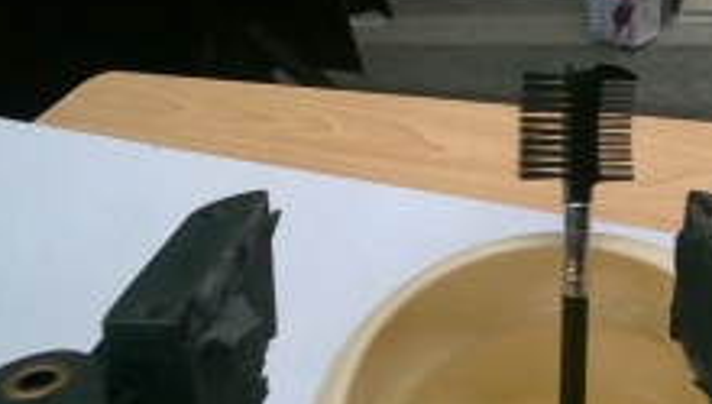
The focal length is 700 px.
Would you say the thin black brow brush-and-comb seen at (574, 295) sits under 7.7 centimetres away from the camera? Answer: No
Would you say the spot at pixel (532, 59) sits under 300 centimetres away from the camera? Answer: Yes
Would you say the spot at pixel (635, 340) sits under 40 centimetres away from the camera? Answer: Yes
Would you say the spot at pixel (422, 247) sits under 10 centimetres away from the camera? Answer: No
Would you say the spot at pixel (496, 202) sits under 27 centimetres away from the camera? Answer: No
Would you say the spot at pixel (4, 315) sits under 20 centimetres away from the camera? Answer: No
